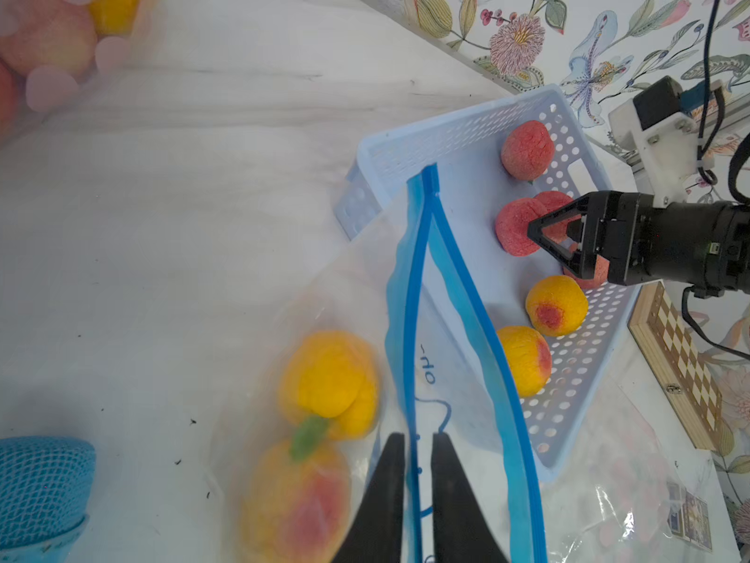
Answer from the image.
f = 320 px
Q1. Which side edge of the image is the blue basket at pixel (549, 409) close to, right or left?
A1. right

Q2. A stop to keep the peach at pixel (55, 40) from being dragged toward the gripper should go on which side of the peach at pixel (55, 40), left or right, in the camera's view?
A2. right

